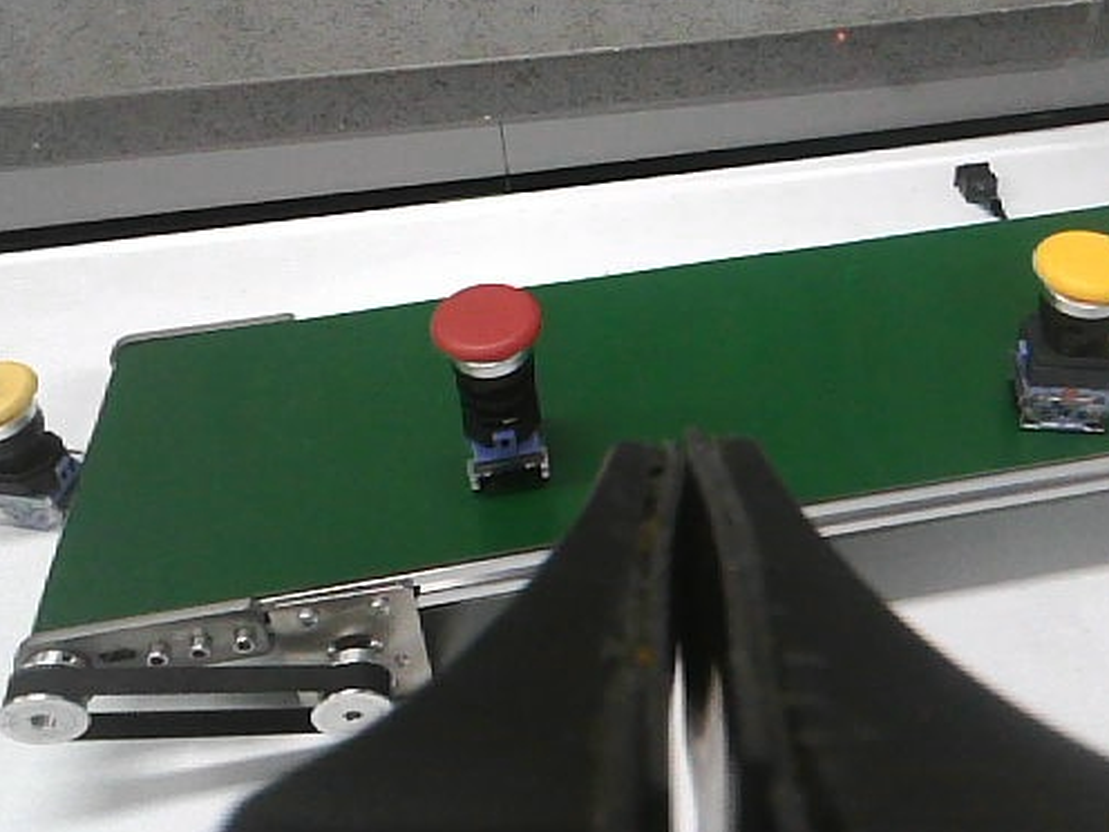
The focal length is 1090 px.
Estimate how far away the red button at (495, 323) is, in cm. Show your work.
Real size ~ 3.7 cm
Endpoints: (432, 323), (539, 323)
Apparent size = 539 - 432 = 107 px
Distance from the camera = focal length * real size / apparent size = 1090 * 3.7 / 107 = 37.7 cm
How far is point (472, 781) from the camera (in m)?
0.060
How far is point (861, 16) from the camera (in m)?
0.659
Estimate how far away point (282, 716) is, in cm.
38.7
